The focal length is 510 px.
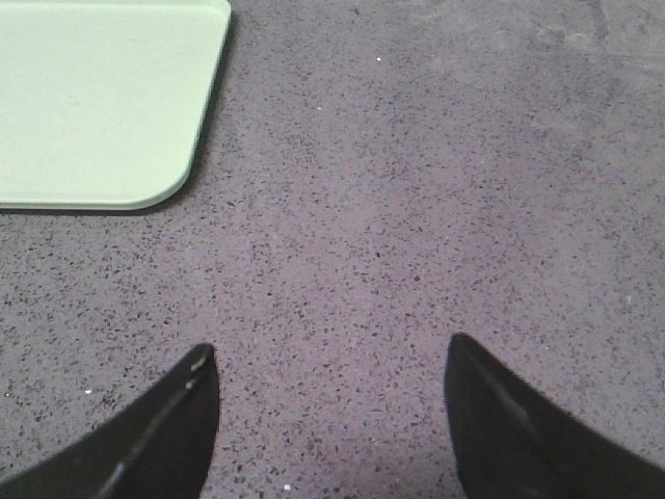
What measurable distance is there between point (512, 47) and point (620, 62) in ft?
0.285

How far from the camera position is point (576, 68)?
1.381 ft

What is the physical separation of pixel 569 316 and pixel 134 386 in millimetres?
224

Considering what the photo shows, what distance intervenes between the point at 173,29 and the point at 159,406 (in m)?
0.437

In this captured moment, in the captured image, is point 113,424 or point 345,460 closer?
point 113,424

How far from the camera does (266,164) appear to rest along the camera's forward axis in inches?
13.67

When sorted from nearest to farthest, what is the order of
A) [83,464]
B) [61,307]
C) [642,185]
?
[83,464] < [61,307] < [642,185]

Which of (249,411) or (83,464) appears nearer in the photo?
(83,464)

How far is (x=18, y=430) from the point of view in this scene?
0.770 feet

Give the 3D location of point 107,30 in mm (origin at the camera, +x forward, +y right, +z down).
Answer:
(449, -193, -180)

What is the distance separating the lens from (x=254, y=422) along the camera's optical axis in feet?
0.778

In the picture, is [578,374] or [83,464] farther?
[578,374]

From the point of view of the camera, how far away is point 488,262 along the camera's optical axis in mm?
295

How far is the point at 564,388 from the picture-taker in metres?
0.248

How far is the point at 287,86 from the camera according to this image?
404mm

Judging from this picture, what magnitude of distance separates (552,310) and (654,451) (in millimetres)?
77

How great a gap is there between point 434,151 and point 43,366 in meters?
0.268

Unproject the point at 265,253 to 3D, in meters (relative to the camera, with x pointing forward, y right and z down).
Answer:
(0.299, -0.037, 0.009)

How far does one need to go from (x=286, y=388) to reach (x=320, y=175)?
0.148 meters

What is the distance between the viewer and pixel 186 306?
0.276 m

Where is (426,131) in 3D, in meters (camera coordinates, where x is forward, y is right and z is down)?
(0.370, 0.070, -0.077)

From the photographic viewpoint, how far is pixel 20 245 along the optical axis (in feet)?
0.990

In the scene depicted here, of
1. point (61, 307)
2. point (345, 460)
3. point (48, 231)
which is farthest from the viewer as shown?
point (48, 231)
